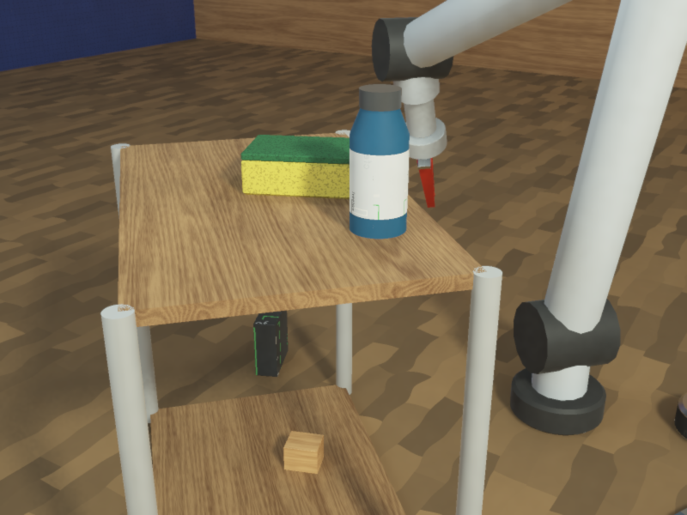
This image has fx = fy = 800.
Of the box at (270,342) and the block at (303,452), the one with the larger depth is the box.
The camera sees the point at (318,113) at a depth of 241.4 centimeters.
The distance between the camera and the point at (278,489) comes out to 81.0 centimeters.
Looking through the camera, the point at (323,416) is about 92.8 centimeters away.
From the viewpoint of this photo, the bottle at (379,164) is 55.8 centimeters away.
